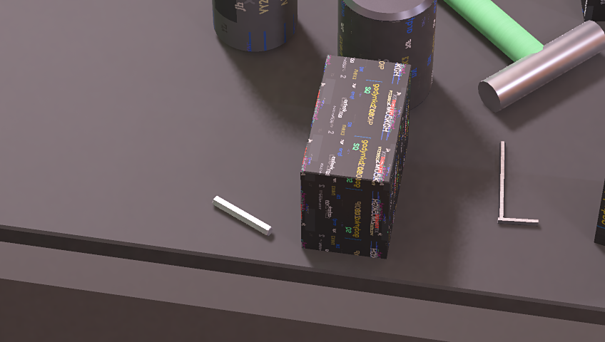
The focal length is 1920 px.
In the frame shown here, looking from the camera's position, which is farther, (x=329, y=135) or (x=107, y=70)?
(x=107, y=70)

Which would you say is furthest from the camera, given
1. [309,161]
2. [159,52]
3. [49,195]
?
[159,52]

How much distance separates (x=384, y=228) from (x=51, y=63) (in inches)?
12.92

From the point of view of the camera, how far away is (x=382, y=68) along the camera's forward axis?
139.8cm

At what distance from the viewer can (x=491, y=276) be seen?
138.0 cm

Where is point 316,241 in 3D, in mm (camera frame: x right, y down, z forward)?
(10, 51, 1388)

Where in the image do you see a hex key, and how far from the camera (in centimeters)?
(502, 194), 142.5 centimeters

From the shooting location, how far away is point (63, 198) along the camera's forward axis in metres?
1.431

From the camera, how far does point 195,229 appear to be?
1410 mm

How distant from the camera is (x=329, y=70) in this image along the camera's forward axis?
54.97 inches

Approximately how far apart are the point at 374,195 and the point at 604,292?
182 millimetres

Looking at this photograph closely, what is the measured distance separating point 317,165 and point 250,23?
8.00 inches

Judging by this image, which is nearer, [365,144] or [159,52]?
[365,144]

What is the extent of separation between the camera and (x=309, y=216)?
136.8 centimetres

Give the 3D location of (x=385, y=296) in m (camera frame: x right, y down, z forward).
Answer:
(0.036, 0.055, 0.831)

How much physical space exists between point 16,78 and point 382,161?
33.7cm

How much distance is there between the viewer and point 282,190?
1.435 meters

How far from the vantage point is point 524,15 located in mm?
1555
